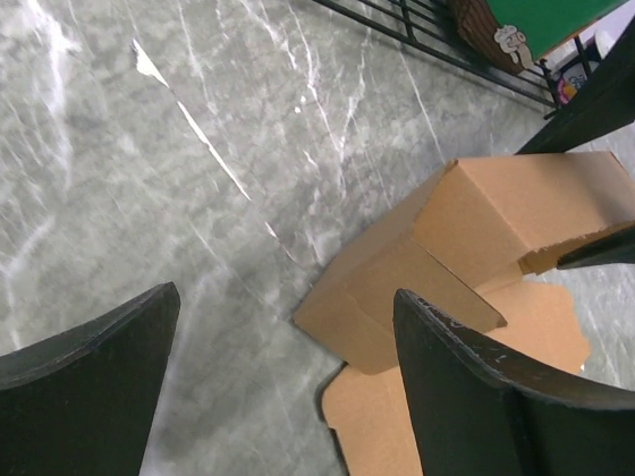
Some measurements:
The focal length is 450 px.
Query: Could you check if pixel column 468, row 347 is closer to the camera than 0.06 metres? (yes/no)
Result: no
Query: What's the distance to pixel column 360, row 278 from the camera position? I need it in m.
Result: 0.190 metres.
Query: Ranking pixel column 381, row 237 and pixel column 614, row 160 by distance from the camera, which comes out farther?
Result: Pixel column 614, row 160 is further.
